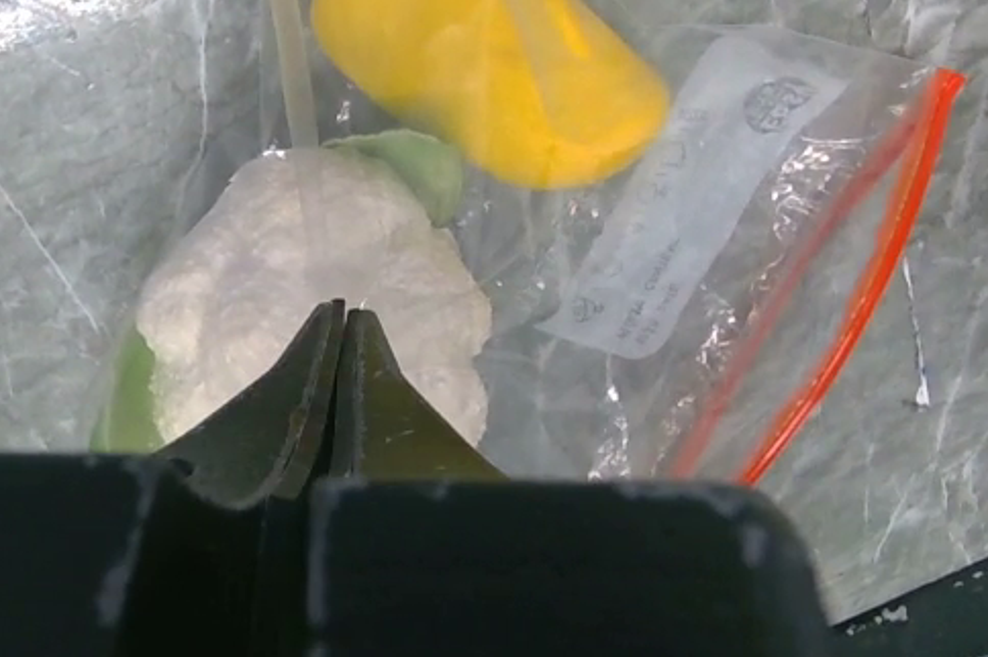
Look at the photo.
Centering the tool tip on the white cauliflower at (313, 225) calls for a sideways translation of 1.4 cm left.
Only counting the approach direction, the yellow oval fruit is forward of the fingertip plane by 11.6 cm.
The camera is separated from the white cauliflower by 22.9 cm.
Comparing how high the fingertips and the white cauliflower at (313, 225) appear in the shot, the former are lower.
